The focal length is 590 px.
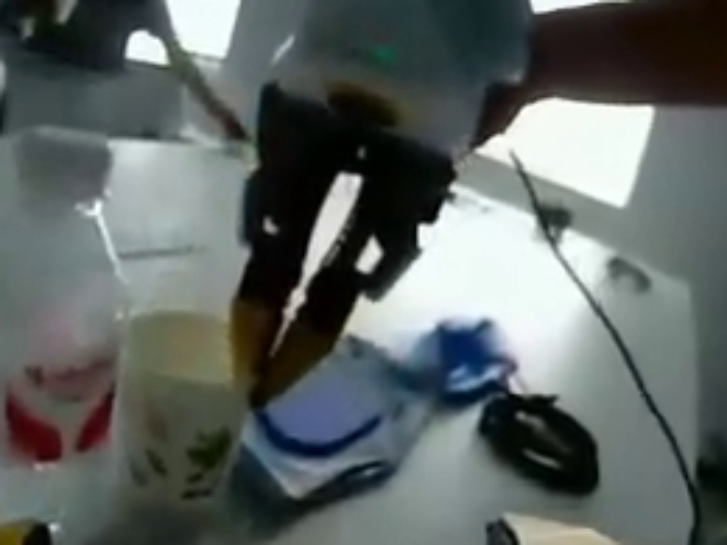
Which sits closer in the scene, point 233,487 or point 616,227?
point 233,487

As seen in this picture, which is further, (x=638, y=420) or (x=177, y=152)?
(x=177, y=152)

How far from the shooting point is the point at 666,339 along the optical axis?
0.922m

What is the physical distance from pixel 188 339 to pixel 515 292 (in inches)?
28.55

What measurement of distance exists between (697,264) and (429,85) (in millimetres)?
2359

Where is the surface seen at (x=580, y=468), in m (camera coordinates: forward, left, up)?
(0.416, -0.170, -0.146)

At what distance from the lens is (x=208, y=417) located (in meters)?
0.232

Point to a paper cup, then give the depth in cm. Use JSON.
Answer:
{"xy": [180, 409], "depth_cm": 22.6}

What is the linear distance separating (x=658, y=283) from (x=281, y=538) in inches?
58.33

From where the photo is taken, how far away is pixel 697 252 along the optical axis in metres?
2.125

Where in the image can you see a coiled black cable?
(541, 437)

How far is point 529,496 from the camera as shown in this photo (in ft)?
1.240

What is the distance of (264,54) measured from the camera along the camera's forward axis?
10.288 feet

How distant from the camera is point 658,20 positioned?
0.906ft

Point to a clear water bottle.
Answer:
(40,336)

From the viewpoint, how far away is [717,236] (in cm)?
207.6

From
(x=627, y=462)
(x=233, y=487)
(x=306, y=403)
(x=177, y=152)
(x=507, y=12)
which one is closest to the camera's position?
(x=507, y=12)

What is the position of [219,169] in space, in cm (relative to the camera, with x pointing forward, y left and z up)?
(115.2, 28.5, 20.9)

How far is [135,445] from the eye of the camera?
23.7 cm

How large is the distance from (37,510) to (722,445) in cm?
220.4
